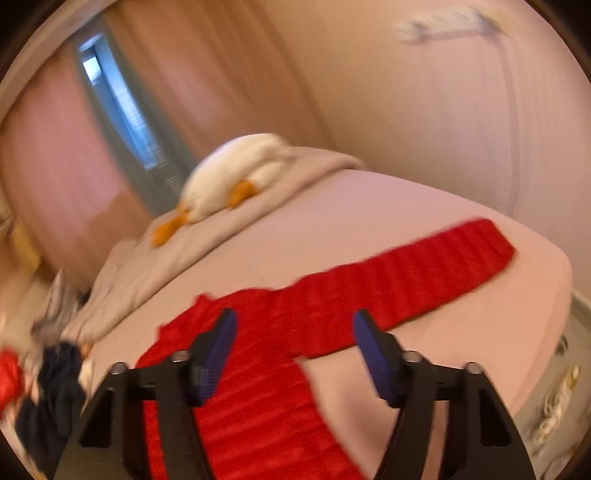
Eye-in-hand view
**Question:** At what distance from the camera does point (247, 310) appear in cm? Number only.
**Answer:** 38.0

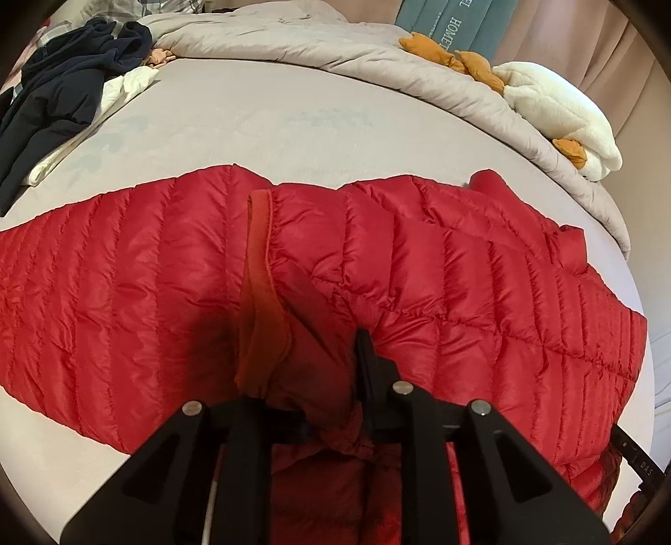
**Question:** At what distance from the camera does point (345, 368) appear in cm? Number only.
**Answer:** 8.9

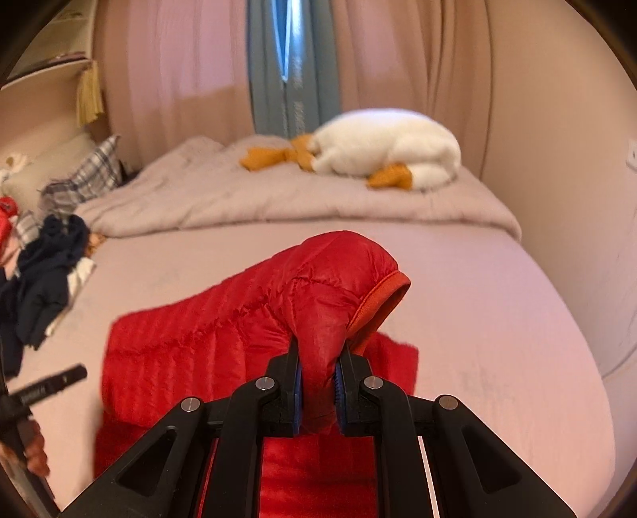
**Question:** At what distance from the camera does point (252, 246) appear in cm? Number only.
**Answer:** 53.1

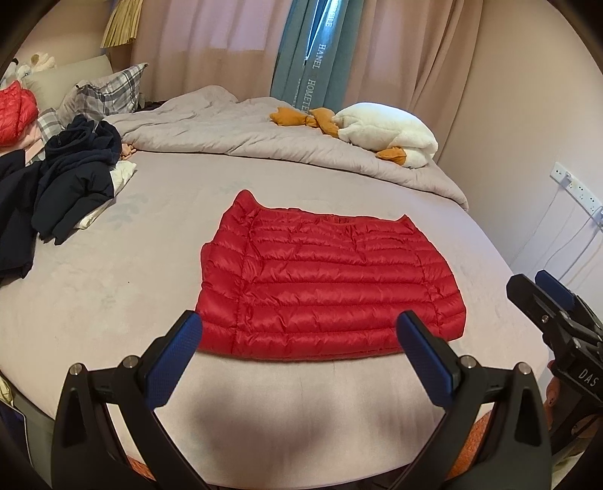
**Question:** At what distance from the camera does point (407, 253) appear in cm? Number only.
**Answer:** 37.2

